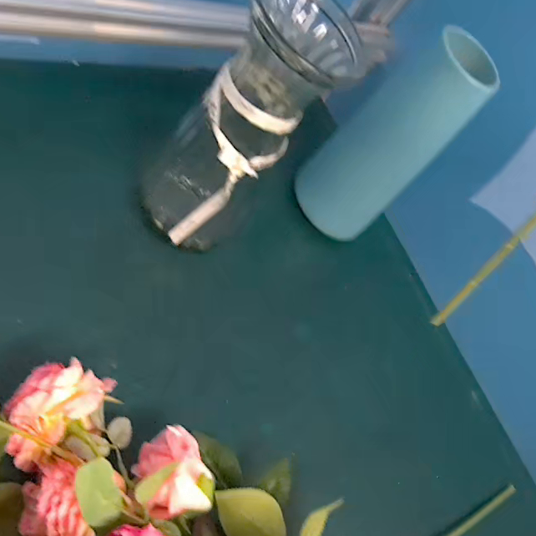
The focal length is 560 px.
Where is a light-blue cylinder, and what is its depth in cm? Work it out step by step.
Pixel: (394, 137)
Edge pixels: (364, 103), (428, 164)
Size in the image = sqrt((428 - 364)^2 + (164 - 103)^2) = 88 px
True size ≈ 8.5 cm
Depth = focal length * true size / size in the image = 560 * 8.5 / 88 = 54.1 cm
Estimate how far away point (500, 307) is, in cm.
68.7
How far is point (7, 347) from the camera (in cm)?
40.3
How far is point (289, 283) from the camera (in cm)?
57.2
